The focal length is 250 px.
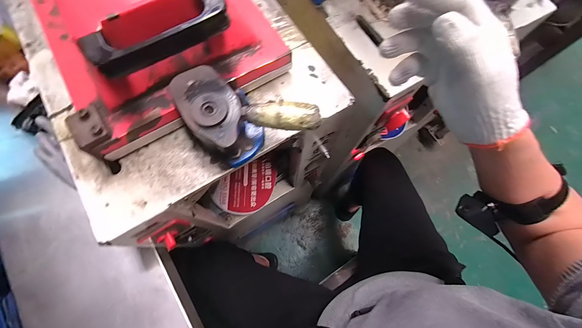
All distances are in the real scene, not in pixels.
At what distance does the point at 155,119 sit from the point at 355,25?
0.351 metres

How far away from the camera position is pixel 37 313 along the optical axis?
425mm

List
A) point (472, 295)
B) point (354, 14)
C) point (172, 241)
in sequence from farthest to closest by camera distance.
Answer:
point (354, 14), point (172, 241), point (472, 295)

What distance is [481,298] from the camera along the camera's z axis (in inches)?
11.42

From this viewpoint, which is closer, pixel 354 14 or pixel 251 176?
pixel 354 14

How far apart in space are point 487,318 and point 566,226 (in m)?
0.179

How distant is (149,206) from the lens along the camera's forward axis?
0.334 meters

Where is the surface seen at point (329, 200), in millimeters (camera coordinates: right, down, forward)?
(188, 177, 1252)

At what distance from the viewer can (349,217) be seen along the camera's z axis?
121.8 cm

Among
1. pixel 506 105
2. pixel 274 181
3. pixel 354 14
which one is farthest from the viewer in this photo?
pixel 274 181

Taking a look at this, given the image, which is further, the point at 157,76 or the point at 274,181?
the point at 274,181

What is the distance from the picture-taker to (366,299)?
0.459 meters

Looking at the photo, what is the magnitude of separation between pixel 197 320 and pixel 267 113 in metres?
0.408

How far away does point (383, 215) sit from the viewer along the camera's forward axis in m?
0.619

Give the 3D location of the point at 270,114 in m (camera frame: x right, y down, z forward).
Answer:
(-0.023, -0.057, 0.297)

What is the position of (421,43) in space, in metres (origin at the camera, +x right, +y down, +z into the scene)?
(0.137, -0.126, 0.267)

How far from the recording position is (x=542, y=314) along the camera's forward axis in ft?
0.797

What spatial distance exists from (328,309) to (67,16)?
0.574 meters

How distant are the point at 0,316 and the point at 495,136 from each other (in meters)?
0.791

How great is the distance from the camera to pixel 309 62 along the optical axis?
0.413m

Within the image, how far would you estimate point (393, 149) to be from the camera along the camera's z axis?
1375 millimetres

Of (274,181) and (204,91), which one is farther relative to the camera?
(274,181)

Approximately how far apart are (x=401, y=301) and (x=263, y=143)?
280 mm
